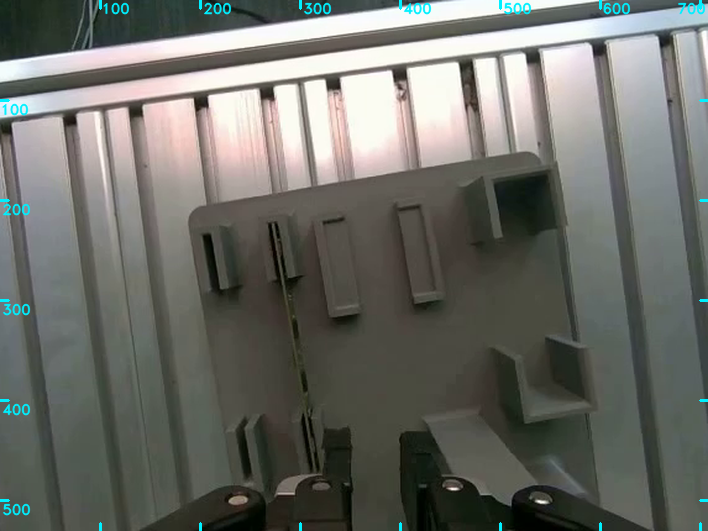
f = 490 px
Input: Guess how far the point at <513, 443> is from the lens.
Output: 283mm or so.
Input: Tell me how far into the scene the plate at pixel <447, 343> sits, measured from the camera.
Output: Close to 282mm.
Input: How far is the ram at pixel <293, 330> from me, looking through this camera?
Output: About 270mm.
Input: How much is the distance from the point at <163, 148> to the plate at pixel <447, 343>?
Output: Somewhere around 203mm.
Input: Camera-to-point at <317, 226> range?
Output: About 270mm from the camera.
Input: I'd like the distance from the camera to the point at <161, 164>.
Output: The depth is 290mm.
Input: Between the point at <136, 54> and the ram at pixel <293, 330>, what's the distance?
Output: Somewhere around 190mm.
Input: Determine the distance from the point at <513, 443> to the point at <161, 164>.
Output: They're about 264mm apart.
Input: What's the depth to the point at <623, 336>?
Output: 289mm, roughly.
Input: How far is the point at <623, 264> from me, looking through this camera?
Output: About 291mm.
